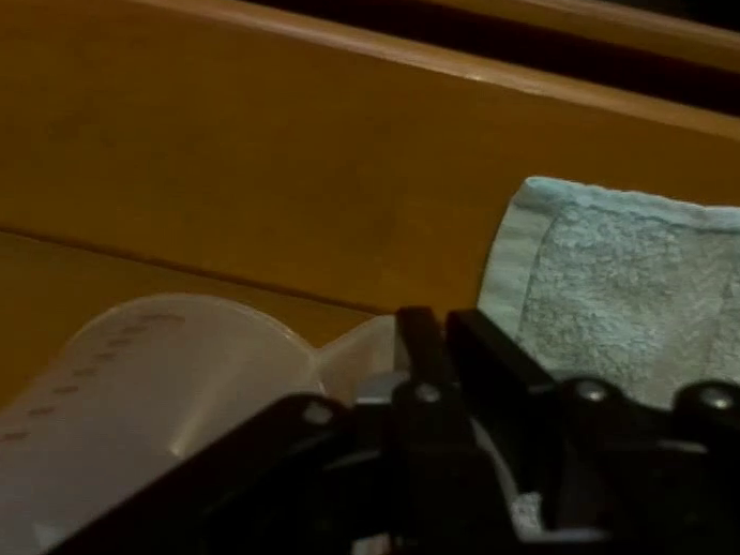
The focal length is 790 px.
<question>What distance separates the surface at (710,240) from the camera, in mm? Roughly is fine. Just the number.</question>
<answer>264</answer>
<question>How far away does the surface at (506,341) sit from the point where this was shot, in mm? Roughly is fine. Just the number.</question>
<answer>152</answer>
<question>What's the length of the vector from the surface at (117,46) to the surface at (506,341), in mm? Roughly is fine. Just the number.</question>
<answer>162</answer>
<question>What is the depth value of the surface at (107,63), in mm? Roughly is fine. Just the number.</question>
<answer>243</answer>
<question>Report the depth value at the surface at (117,46). Measure in mm. Roughly is fine. Just the number.</question>
<answer>242</answer>
<question>What's the distance to the surface at (291,430) from the camera position, in mm? Roughly is fine. Just the number.</question>
<answer>115</answer>
<question>what is distance of the surface at (353,289) to the camera
Measure in mm. Roughly is fine. Just the number.</question>
<answer>267</answer>
<question>Estimate the camera's range to the surface at (141,190). Measure in mm. Roughly is fine. Just the number.</question>
<answer>255</answer>
